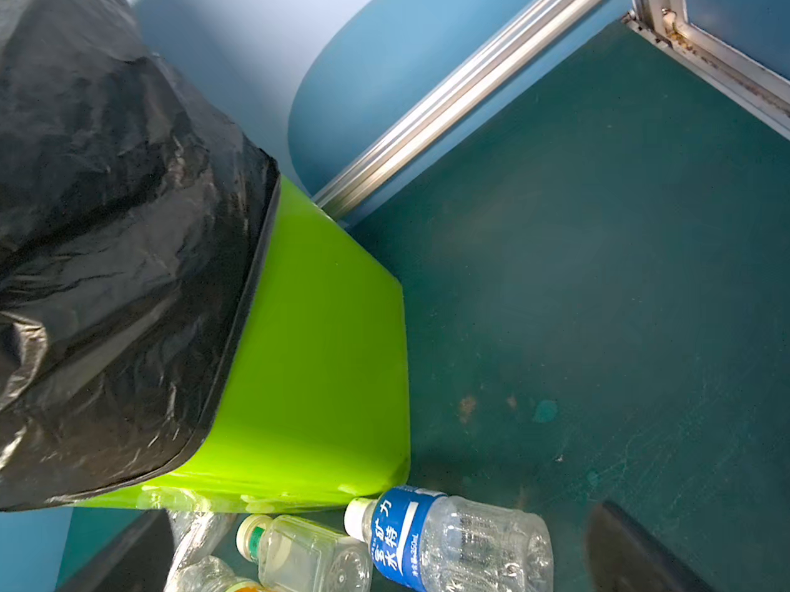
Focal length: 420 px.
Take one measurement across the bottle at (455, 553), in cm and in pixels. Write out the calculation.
Actual size ≈ 15.9 cm
Edge pixels: (345, 526), (553, 577)
Size in the image = √((553 − 345)² + (577 − 526)²) = 214 px
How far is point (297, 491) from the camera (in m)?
0.33
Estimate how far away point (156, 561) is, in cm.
9.2
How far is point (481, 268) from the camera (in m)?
0.43
